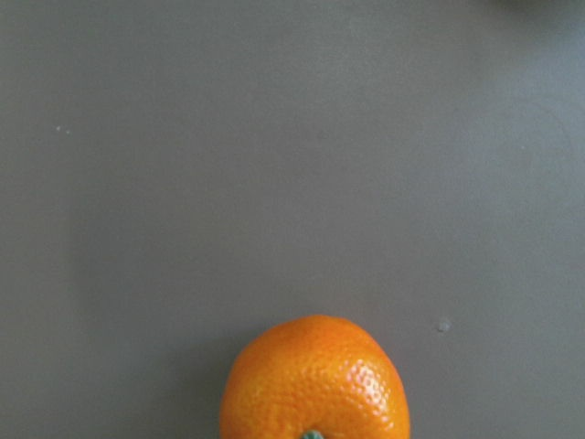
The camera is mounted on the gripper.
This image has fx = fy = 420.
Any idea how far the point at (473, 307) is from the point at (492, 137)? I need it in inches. approx 3.2 in
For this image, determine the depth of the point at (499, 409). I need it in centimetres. Close to 19.5 cm.
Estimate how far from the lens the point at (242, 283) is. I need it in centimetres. Estimated at 20.0 cm.
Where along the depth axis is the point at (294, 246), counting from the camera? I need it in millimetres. Estimated at 200 mm.
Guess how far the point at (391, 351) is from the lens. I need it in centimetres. About 19.7 cm.
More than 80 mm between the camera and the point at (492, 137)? Yes.
